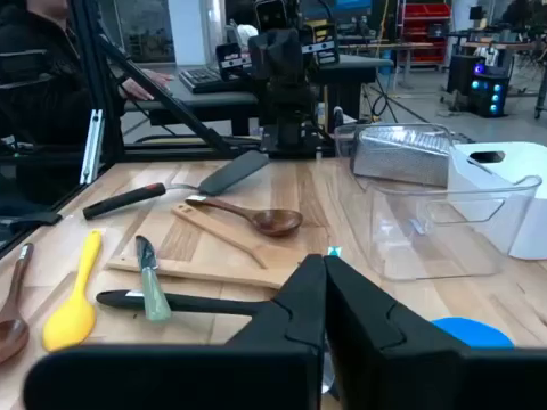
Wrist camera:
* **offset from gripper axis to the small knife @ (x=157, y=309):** Left by 5 in and down by 5 in.
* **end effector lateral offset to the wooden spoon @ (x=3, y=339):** Left by 10 in.
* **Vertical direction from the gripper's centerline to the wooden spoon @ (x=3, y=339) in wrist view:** Down.
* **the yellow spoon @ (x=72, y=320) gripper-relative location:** Left by 8 in, down by 6 in and forward by 7 in.
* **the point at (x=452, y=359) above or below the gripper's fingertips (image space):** Below.
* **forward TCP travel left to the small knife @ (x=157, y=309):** 6 in.
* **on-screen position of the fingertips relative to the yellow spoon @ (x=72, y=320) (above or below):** Above.
